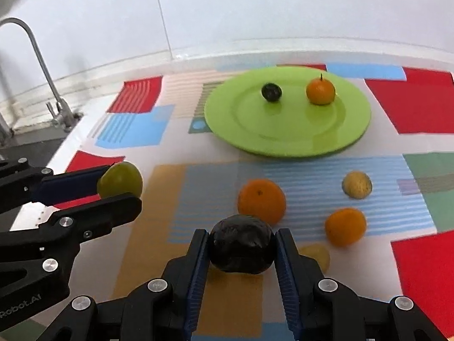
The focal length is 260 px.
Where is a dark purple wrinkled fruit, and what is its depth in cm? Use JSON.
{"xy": [241, 241], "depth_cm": 10.6}
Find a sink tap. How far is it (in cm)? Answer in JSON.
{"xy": [65, 118], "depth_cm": 41.8}
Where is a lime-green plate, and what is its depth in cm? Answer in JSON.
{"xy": [293, 128], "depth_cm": 31.3}
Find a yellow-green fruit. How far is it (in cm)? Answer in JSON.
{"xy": [122, 178], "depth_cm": 13.7}
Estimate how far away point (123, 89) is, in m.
0.442
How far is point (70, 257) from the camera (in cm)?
8.7
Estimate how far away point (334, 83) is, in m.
0.362
